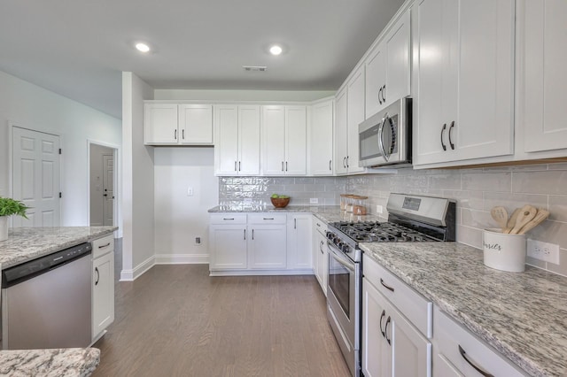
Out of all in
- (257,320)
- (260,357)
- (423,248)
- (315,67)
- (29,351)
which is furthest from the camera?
(315,67)

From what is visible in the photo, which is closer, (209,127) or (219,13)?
(219,13)

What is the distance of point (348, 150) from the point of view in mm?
2957

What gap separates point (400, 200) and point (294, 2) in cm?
185

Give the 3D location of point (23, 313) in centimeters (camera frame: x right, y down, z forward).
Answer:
(-137, 66, 136)

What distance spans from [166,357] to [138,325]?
0.62 m

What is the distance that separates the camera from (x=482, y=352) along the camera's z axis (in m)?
0.70

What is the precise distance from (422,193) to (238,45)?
2.30 meters

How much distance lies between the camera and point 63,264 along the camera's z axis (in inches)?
63.6

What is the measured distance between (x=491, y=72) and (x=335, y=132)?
8.21 feet

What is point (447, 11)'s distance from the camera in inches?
50.2

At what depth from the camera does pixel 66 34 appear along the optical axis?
99.2 inches

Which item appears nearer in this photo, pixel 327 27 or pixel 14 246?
pixel 14 246

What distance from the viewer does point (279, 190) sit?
4.02 meters

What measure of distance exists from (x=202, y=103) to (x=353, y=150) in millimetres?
2254

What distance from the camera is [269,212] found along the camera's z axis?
11.3 ft

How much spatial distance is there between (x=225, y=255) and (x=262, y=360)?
173 centimetres

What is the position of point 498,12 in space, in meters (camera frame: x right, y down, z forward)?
(0.82, -0.67, 0.99)

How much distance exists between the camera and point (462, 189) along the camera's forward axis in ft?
5.26

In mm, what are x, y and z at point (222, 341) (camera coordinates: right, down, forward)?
(-491, 1237, 2092)

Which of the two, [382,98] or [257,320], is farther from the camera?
[257,320]

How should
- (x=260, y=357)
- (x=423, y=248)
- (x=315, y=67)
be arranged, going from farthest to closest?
(x=315, y=67)
(x=260, y=357)
(x=423, y=248)

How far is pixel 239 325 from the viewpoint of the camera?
232 centimetres
